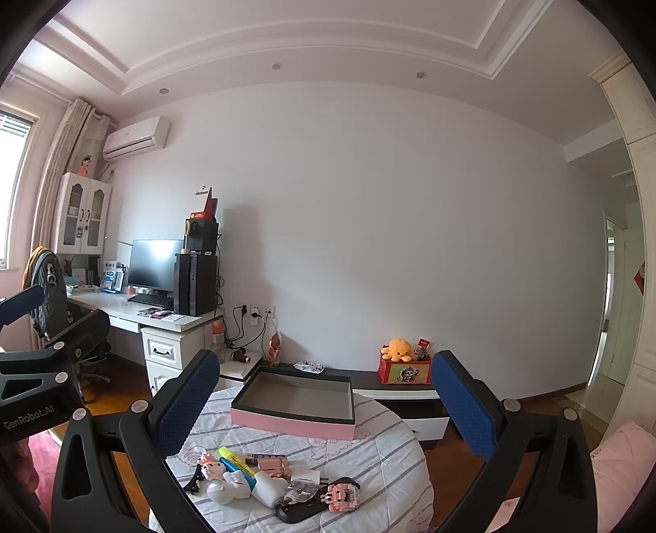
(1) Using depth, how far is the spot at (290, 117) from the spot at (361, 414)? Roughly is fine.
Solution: 1.9 m
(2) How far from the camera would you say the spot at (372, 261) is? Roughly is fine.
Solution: 1.6 m
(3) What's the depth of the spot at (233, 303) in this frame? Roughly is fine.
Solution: 1.7 m
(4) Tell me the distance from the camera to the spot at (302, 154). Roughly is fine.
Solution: 1.6 m
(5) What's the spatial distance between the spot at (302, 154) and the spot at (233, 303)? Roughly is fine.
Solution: 1.1 m
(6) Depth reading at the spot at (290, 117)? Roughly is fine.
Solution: 1.6 m
